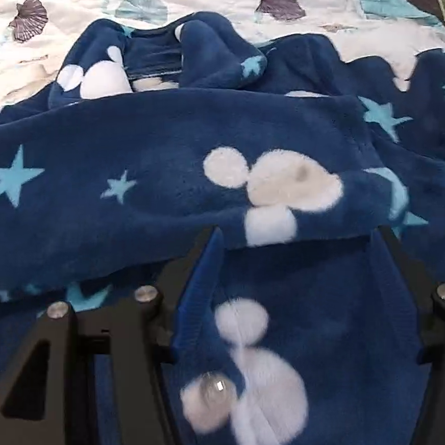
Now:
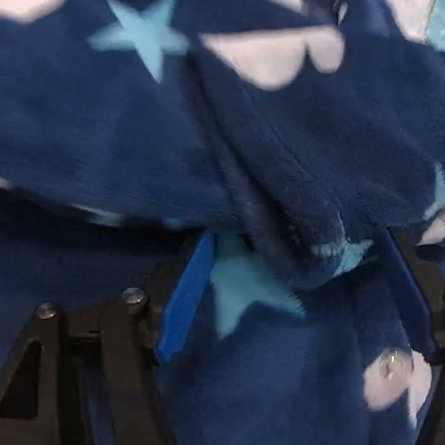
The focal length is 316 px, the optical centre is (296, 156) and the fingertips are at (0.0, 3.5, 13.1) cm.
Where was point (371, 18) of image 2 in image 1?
[202, 52]
